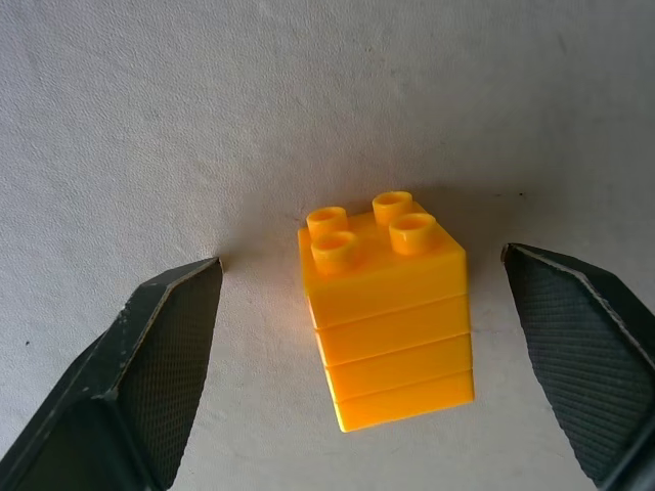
Taking 20 centimeters as the threshold, is the surface at (597,237) beyond it from the camera? Return a boolean.
False
Less than 4 centimeters from the camera: is that where the surface at (24,215) is? Return a boolean.
False
How far apart are the surface at (208,216) and the surface at (597,237) in real space, point to point in centimeters?
10.0
